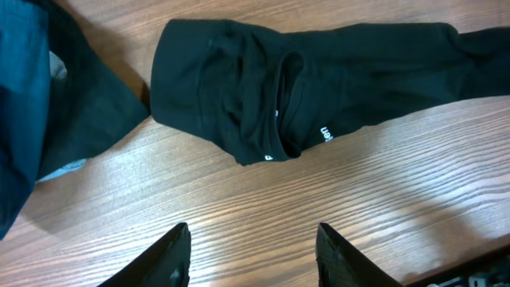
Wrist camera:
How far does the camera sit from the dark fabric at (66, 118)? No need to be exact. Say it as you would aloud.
Twenty-seven centimetres.

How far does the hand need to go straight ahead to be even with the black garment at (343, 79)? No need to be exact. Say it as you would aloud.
Twenty-eight centimetres.

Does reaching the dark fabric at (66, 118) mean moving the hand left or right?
Left.

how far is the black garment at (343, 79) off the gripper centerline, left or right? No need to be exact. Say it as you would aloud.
Twelve centimetres to the right.

